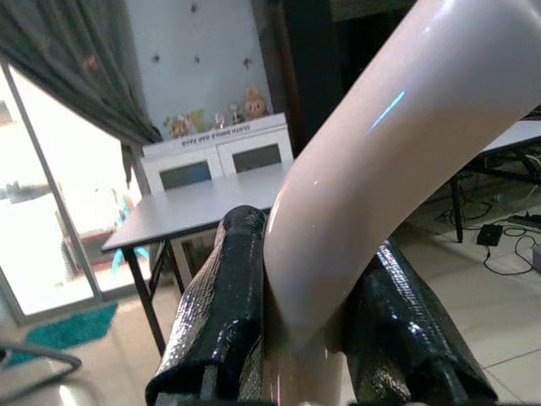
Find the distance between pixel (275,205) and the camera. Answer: 70 mm
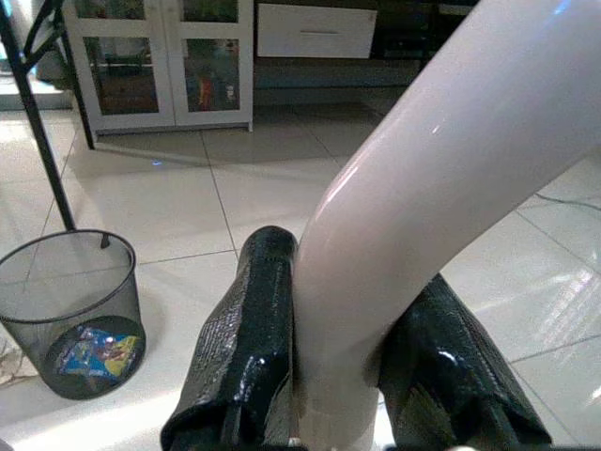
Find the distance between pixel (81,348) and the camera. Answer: 642 mm
